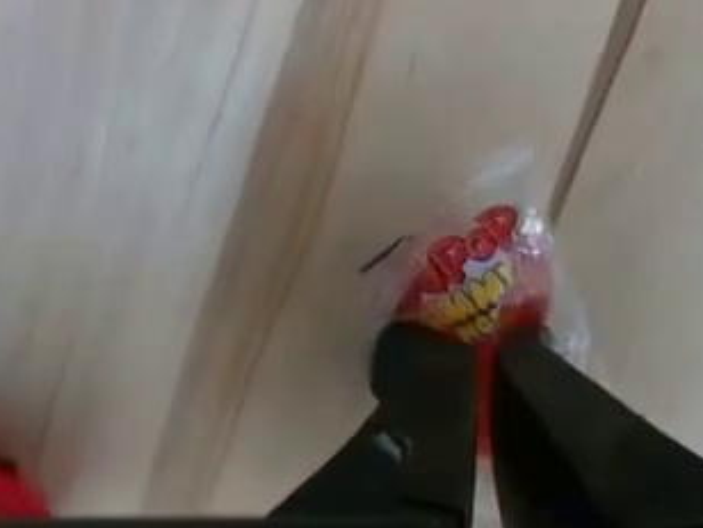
The spot at x=637, y=99 is how far from the small round red candy seen at x=475, y=282? No need to be exact.
=> 4 cm
Give an estimate of the distance between the spot at x=516, y=181 and the spot at x=165, y=184. No need to be exact.
=> 5 cm
I'd like the distance from the camera to the small round red candy seen at x=475, y=282. No need to be exact.
=> 10 cm
How far away from the viewer does the spot at x=106, y=177 sit? No need to be exact.
=> 10 cm
